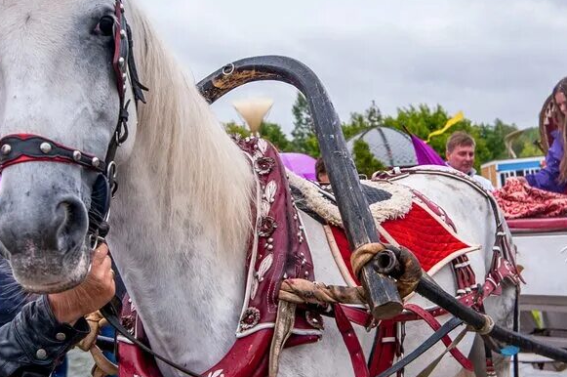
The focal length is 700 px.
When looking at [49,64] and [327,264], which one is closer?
[49,64]

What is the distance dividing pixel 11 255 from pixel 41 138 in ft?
0.75

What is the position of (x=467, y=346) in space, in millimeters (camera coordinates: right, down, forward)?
(779, 670, 3018)

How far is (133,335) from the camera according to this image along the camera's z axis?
2036 mm

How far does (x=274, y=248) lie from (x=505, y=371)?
197cm

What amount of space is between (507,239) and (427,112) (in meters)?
7.74

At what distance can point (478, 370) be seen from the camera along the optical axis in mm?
3437

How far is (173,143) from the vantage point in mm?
1818

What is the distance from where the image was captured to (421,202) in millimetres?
2773

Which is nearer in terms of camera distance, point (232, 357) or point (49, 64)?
point (49, 64)

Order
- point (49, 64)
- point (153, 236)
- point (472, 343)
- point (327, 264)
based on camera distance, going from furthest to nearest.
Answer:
1. point (472, 343)
2. point (327, 264)
3. point (153, 236)
4. point (49, 64)

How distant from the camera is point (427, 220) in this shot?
270 centimetres

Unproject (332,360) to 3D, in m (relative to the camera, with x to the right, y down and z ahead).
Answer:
(0.14, 0.50, 2.02)

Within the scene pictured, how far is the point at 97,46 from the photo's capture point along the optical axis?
4.85 ft

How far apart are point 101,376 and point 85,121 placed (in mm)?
1170

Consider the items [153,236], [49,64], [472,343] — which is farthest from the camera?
[472,343]

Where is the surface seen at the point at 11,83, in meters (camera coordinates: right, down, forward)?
(-0.55, -0.21, 1.39)

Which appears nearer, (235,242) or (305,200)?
(235,242)

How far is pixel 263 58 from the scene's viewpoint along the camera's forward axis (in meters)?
2.13

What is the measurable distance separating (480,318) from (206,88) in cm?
110

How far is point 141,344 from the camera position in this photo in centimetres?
184

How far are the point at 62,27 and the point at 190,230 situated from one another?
2.14ft

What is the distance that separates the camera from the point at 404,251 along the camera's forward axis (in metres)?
1.72
